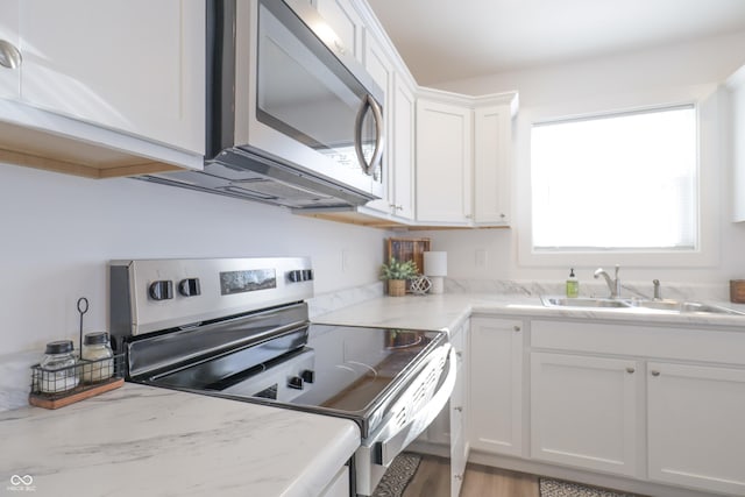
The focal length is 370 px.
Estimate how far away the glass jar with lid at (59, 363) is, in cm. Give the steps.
Edge pixels: (56, 340), (56, 393)
Actual span ≈ 9.5 cm
Apparent span = 393 - 340 = 53 px
Distance from the camera = focal length * actual span / apparent span = 370 * 9.5 / 53 = 66.3 cm
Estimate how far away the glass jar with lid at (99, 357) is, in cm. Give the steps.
Edge pixels: (97, 331), (98, 382)
Actual span ≈ 9.9 cm
Apparent span = sqrt((98 - 97)^2 + (382 - 331)^2) = 51 px
Distance from the camera = focal length * actual span / apparent span = 370 * 9.9 / 51 = 71.8 cm
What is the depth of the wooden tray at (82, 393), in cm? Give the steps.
Edge pixels: (28, 402), (124, 383)
Actual span ≈ 17.5 cm
Apparent span = sqrt((124 - 28)^2 + (402 - 383)^2) = 98 px
Distance from the camera = focal length * actual span / apparent span = 370 * 17.5 / 98 = 66.1 cm
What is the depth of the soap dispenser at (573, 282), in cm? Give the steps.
Edge pixels: (572, 267), (572, 297)
Actual span ≈ 18.4 cm
Apparent span = 297 - 267 = 30 px
Distance from the camera = focal length * actual span / apparent span = 370 * 18.4 / 30 = 226.9 cm
